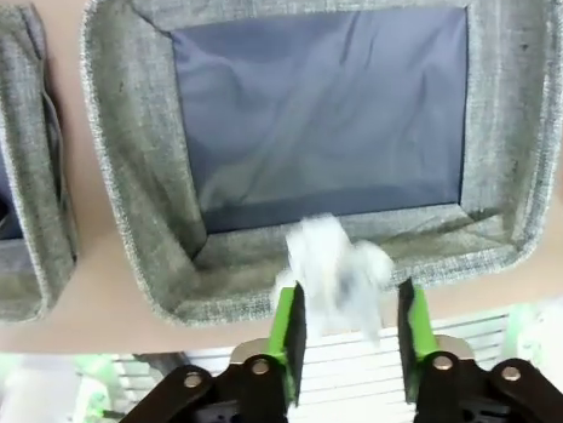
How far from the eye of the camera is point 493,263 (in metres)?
0.296

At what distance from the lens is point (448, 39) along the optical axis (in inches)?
11.24

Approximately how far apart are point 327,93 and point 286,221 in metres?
0.102

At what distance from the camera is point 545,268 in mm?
388

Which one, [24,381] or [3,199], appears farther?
[24,381]

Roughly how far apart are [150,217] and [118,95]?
0.082 m

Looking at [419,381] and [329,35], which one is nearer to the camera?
[419,381]

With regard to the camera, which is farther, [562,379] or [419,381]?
[562,379]

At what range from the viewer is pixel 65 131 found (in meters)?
0.303

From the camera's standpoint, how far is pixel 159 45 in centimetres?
27.0

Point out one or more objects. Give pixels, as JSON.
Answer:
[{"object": "wad", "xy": [334, 276]}]

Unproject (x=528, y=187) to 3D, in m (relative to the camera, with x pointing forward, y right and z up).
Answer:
(0.285, 0.180, 0.017)

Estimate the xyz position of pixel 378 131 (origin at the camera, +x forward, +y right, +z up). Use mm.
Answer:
(313, 71, 59)

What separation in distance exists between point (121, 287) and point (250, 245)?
125 mm

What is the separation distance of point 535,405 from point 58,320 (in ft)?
1.331

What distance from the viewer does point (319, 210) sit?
1.104ft

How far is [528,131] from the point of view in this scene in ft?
0.918

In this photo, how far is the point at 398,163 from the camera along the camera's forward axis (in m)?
0.325
